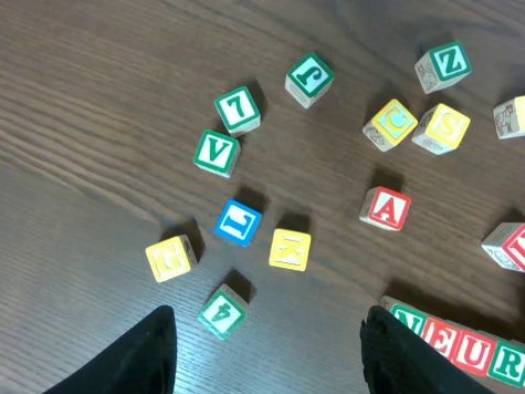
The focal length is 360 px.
Rotating the image by a half turn, which half holds the red-lettered wooden cube at (386, 205), left or right?
=> left
Told to pick the object farther left in the photo, which should the robot choose: the yellow-topped cube at (439, 133) or the yellow cube at (287, 256)?
=> the yellow cube
Which side edge of the image, left or right, would the red-lettered wooden cube at (386, 205) reach if pushed sideways along the longest route out?
=> left
Trading the positions of the yellow-topped cube at (439, 133) and the yellow cube at (287, 256), which of them, the yellow-topped cube at (439, 133) or the yellow cube at (287, 256), moves to the right?
=> the yellow cube
